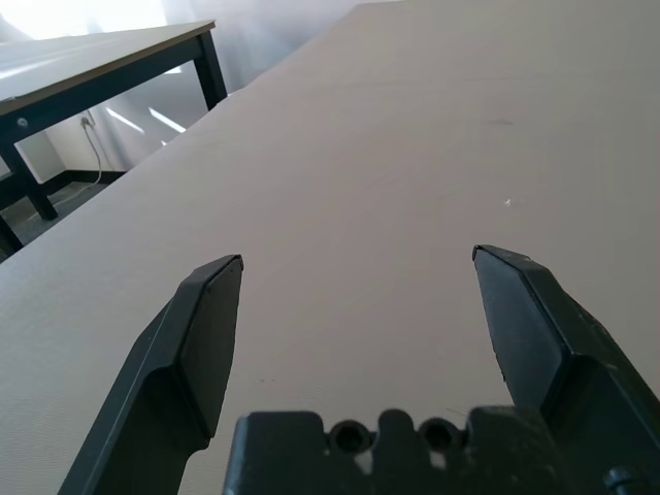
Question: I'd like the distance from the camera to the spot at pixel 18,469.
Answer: 5.8 inches

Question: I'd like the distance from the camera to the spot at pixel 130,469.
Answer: 2.7 inches

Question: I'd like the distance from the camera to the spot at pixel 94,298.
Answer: 8.7 inches

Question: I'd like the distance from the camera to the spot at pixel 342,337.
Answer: 7.0 inches

